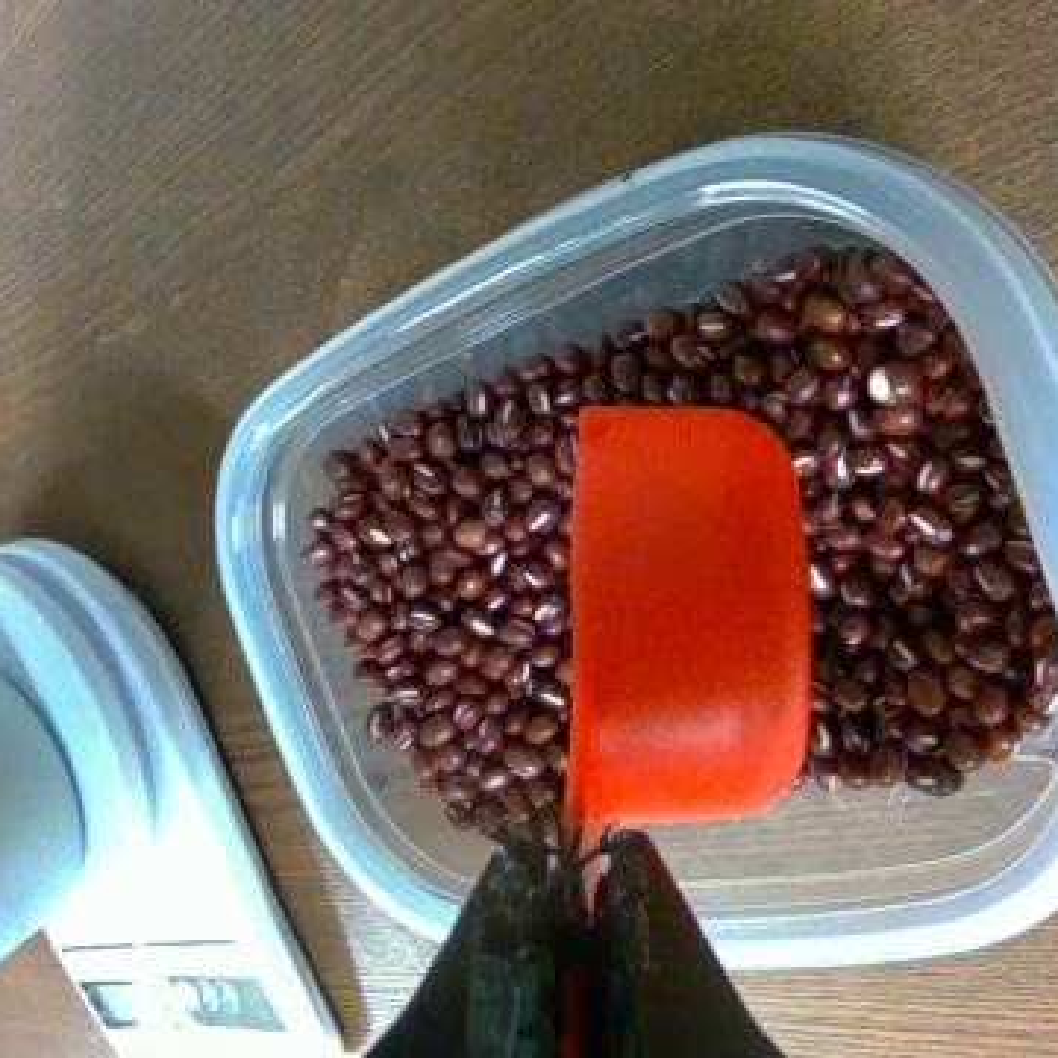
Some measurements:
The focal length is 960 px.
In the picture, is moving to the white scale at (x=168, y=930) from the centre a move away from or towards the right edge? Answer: away from
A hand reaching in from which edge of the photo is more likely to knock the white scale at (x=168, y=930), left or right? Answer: left
